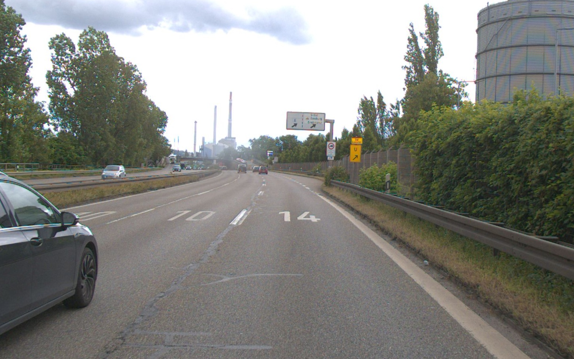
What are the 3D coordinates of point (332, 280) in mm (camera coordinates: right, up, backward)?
(628, -1311, -8814)

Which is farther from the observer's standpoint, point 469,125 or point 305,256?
point 469,125

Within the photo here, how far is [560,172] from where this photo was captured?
8.64 metres

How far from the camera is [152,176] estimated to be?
4740 centimetres

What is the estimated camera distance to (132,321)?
6446 millimetres

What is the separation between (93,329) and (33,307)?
0.79 meters

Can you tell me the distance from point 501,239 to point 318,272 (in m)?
2.63

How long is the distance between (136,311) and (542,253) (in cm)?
450

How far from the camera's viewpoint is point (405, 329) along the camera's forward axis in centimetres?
614

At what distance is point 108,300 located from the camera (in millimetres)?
7539

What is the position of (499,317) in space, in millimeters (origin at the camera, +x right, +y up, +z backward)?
(2217, -1370, -6674)

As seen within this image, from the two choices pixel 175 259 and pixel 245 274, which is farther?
pixel 175 259

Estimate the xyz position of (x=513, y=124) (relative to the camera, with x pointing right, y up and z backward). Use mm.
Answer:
(3782, 876, -10597)

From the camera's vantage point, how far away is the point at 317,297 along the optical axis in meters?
7.70

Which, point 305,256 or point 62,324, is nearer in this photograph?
point 62,324

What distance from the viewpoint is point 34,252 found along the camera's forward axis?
18.4 ft

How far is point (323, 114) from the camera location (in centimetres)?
7482

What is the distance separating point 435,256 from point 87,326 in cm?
580

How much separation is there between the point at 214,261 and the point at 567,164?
554 centimetres

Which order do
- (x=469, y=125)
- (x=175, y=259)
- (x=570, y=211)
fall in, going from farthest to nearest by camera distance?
1. (x=469, y=125)
2. (x=175, y=259)
3. (x=570, y=211)

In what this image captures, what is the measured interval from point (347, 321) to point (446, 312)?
1.16 meters

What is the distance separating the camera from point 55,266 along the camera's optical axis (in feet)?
20.1

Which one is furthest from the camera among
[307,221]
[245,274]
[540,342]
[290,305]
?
[307,221]
